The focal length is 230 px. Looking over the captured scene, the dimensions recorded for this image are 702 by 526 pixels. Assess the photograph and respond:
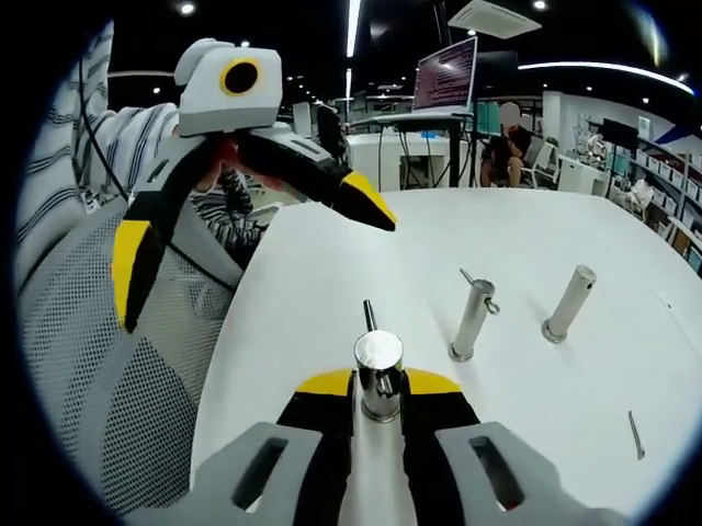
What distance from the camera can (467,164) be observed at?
1679 millimetres

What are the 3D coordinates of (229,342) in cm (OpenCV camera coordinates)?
(-11.8, 6.5, 16.8)

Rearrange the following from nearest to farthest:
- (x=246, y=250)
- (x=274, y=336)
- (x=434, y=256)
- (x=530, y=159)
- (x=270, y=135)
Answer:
(x=270, y=135), (x=274, y=336), (x=434, y=256), (x=246, y=250), (x=530, y=159)

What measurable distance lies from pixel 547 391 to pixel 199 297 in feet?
1.025

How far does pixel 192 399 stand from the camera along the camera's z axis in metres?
0.132

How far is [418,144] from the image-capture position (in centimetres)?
167.8

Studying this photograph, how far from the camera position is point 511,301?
7.21 inches

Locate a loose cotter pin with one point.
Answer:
[635,435]

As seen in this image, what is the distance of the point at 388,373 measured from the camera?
0.086m

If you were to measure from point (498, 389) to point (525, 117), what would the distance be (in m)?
6.301

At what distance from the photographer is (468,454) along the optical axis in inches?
1.71

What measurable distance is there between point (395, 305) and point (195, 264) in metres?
0.208

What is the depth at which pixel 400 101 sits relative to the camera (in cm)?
437.1

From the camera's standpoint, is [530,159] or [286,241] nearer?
[286,241]

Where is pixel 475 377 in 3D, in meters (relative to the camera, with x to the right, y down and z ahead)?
(0.073, 0.074, 0.131)

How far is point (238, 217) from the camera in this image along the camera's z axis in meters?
0.771

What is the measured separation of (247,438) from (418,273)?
209mm

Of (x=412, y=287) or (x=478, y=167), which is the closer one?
(x=412, y=287)
